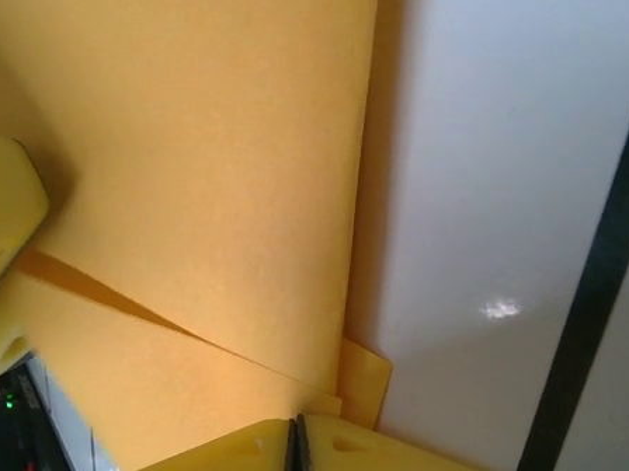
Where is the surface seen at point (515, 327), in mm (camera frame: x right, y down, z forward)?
(23, 11, 65)

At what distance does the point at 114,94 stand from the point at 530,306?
0.232ft

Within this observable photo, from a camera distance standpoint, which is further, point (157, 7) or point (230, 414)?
point (230, 414)

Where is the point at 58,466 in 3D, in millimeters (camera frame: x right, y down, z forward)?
(-166, 150, 348)

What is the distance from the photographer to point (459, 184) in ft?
0.224

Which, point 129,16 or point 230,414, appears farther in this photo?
point 230,414

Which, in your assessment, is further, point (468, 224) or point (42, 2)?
point (42, 2)

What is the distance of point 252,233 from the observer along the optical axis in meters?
0.086

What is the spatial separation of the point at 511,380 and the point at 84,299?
0.273ft

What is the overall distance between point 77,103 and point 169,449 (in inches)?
2.98

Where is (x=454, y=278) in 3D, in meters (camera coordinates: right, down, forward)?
(0.018, 0.005, 0.071)

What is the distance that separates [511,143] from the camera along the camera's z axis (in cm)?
6.2

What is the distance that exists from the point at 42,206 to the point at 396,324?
6.1 centimetres

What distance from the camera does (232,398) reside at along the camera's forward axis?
0.103 m

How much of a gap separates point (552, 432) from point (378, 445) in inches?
0.94

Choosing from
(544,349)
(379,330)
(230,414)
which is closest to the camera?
(544,349)

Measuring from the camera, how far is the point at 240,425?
0.104 m

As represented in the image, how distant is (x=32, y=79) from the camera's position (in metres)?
0.099

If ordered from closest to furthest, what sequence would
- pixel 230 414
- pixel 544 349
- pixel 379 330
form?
1. pixel 544 349
2. pixel 379 330
3. pixel 230 414

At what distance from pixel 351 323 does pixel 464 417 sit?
0.070 ft

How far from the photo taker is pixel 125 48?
8.7 centimetres

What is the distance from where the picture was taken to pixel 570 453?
6.2 cm

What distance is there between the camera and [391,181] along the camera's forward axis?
0.077 m
